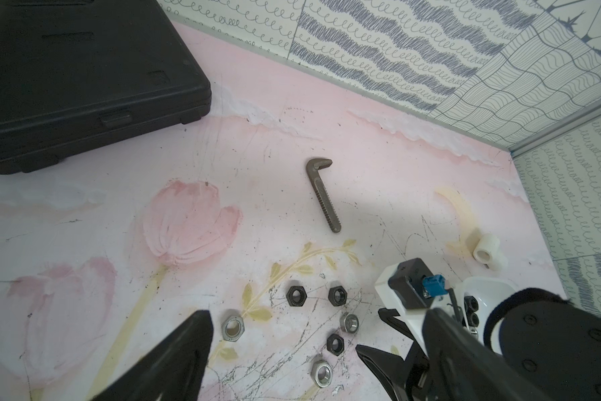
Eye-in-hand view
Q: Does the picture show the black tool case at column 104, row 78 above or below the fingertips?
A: Above.
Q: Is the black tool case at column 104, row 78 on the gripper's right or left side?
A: Left.
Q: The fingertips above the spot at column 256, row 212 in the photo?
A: No.
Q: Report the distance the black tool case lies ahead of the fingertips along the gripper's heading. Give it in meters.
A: About 0.245 m.
